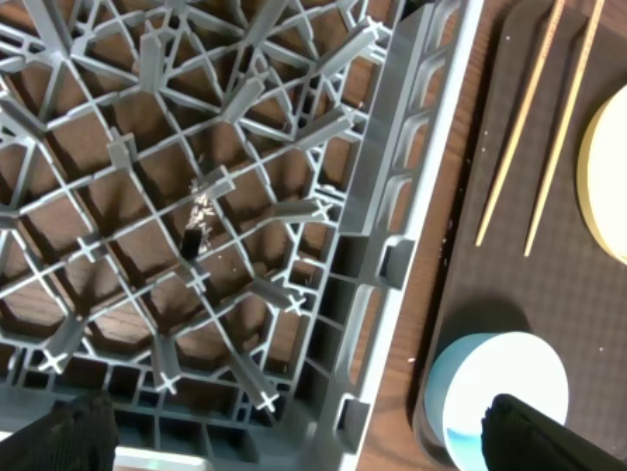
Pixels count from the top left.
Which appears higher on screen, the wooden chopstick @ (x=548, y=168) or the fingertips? the wooden chopstick @ (x=548, y=168)
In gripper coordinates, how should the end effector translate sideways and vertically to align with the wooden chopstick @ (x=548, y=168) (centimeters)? 22.0 cm to the right, 3.7 cm down
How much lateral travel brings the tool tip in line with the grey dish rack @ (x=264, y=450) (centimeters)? 2.3 cm to the left
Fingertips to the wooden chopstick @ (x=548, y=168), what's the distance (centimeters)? 39.6 cm
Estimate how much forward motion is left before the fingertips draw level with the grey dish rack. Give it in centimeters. 13.7 cm
